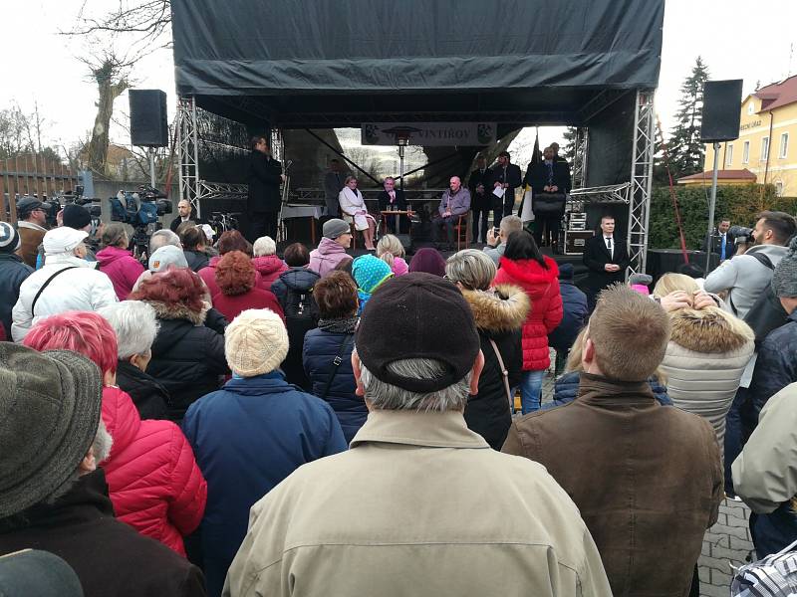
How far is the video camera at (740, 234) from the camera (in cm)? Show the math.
Endpoints: (728, 233), (752, 233)
Physical span ~ 24.3 cm
Apparent span = 752 - 728 = 24 px
Focal length ~ 580 px
Depth = focal length * physical span / apparent span = 580 * 24.3 / 24 = 587.2 cm
